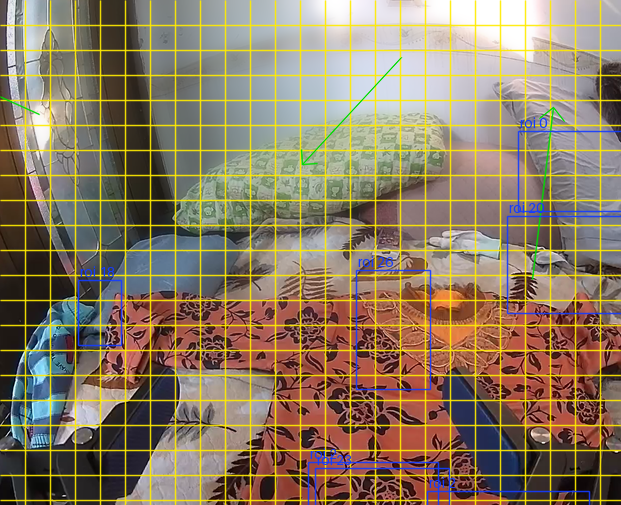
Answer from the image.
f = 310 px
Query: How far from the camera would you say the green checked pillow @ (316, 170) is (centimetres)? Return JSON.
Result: {"value_cm": 69.3}
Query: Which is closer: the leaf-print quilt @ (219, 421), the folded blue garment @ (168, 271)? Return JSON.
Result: {"value": "leaf-print quilt"}
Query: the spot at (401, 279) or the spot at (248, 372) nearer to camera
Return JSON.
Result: {"value": "spot at (248, 372)"}
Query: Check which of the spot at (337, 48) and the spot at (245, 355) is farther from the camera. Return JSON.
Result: {"value": "spot at (337, 48)"}
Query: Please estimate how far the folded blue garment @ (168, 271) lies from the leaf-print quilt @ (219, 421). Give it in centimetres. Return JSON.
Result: {"value_cm": 34.5}
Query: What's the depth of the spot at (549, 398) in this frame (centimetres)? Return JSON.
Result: {"value_cm": 28.0}
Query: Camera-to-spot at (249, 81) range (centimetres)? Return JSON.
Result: {"value_cm": 100.5}
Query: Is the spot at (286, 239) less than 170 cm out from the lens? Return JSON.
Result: {"value": true}
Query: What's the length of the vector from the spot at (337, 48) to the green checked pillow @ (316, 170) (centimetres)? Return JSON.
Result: {"value_cm": 52.2}
